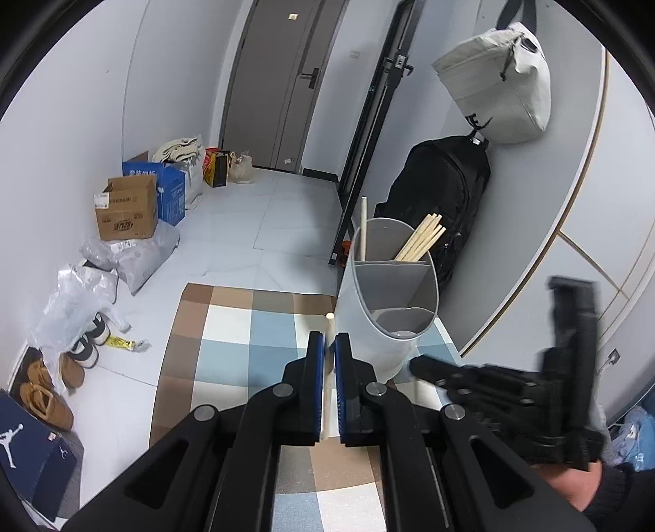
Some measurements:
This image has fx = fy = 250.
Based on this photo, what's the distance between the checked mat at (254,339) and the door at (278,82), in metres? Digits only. 2.369
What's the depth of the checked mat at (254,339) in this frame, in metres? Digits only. 0.314
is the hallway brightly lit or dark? brightly lit
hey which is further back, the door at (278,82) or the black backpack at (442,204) door
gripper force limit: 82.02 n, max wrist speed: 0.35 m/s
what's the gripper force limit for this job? 82.02 n
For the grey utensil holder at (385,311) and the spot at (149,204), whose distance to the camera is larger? spot at (149,204)
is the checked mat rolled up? no, it's spread flat
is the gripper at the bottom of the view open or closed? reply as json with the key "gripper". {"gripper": "closed"}
